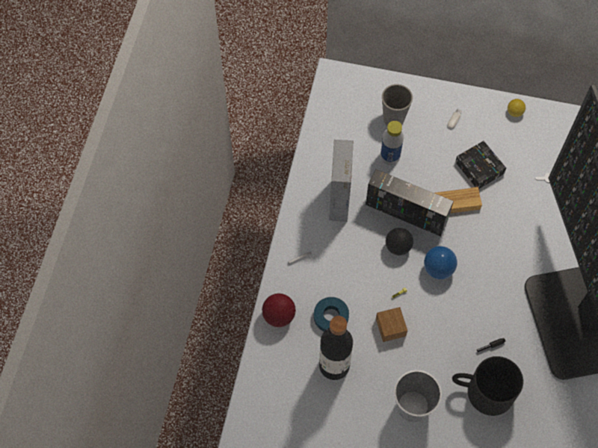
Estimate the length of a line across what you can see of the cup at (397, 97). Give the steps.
Physical size ≈ 7.7 cm
Edges: (397, 84), (397, 120)
Size in pixels = 120 - 84 = 36 px
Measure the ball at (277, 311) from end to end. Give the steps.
Physical size ≈ 6.3 cm
Edges: (267, 322), (290, 298)
Size in pixels = sqrt((290 - 267)^2 + (322 - 298)^2) = 33 px
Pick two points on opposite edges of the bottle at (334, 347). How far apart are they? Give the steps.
Physical size ≈ 5.7 cm
Edges: (320, 345), (351, 350)
Size in pixels = sqrt((351 - 320)^2 + (350 - 345)^2) = 31 px
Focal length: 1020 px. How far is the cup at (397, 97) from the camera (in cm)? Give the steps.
Distance from the camera = focal length * physical size / size in pixels = 1020 * 7.7 / 36 = 218.2 cm
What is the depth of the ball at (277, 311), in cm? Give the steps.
Distance from the camera = focal length * physical size / size in pixels = 1020 * 6.3 / 33 = 194.7 cm
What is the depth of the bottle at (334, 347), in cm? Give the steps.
Distance from the camera = focal length * physical size / size in pixels = 1020 * 5.7 / 31 = 187.5 cm
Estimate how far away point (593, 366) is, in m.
1.96
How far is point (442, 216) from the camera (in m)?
2.01
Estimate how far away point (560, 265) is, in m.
2.06
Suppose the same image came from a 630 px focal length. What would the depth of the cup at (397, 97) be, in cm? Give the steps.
Distance from the camera = focal length * physical size / size in pixels = 630 * 7.7 / 36 = 134.8 cm
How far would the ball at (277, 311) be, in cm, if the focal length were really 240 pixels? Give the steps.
Distance from the camera = focal length * physical size / size in pixels = 240 * 6.3 / 33 = 45.8 cm
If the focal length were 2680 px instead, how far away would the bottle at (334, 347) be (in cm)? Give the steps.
Distance from the camera = focal length * physical size / size in pixels = 2680 * 5.7 / 31 = 492.8 cm
